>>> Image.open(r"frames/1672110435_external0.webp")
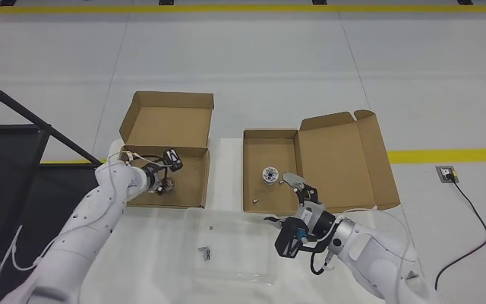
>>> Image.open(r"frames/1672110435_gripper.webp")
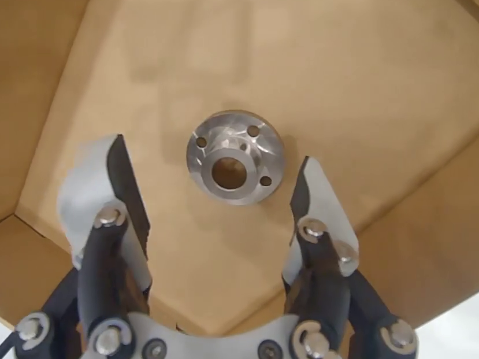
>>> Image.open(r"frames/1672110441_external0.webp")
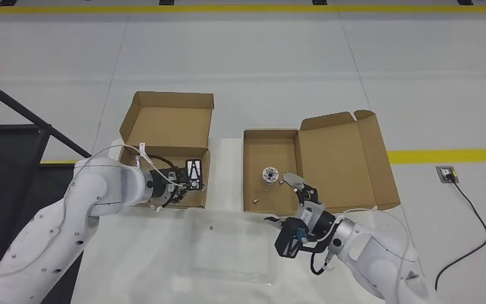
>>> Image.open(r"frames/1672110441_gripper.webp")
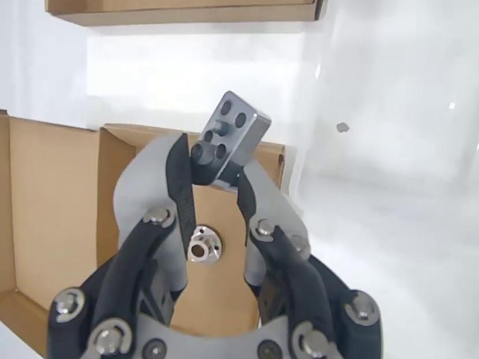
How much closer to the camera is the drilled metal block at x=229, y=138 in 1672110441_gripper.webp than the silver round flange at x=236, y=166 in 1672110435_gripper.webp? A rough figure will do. 25 mm.
